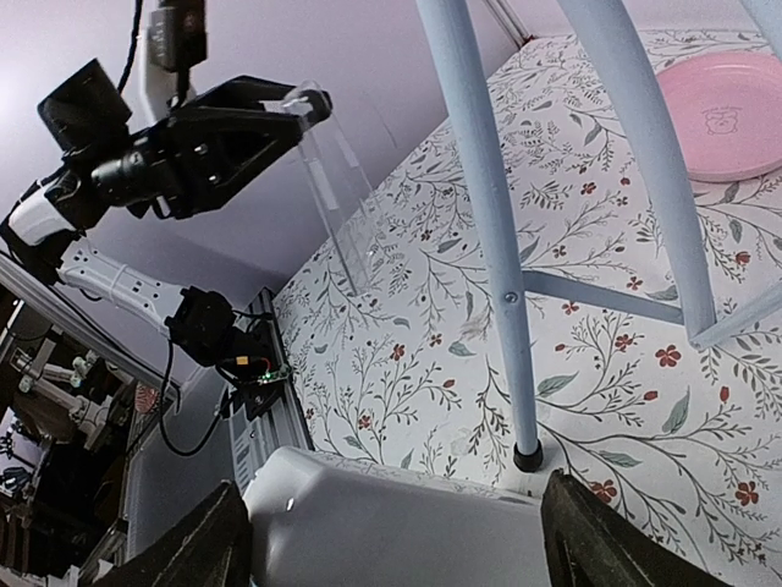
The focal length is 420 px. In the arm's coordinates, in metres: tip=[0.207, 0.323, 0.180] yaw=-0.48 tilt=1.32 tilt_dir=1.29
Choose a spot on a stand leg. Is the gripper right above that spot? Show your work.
Stand leg: pixel (446, 17)
Spot straight below the gripper: (438, 517)
Offset right in the picture ≈ 0.067 m
Offset up in the picture ≈ 0.084 m
Picture right, in the arm's axes = (cos(yaw), sin(yaw)) = (cos(-0.48), sin(-0.48)) = (0.887, -0.462)
Picture up, in the arm's axes = (-sin(yaw), cos(yaw)) = (0.462, 0.887)
Move = offset right · picture right + offset up · picture up = 0.067 · (0.887, -0.462) + 0.084 · (0.462, 0.887) = (0.098, 0.044) m
Target = tip + move = (0.207, 0.323) + (0.098, 0.044) = (0.305, 0.367) m
Distance to move = √(0.098² + 0.044²) = 0.107 m
Lined up (within 0.02 m)? 0.107 ≥ 0.02, so no
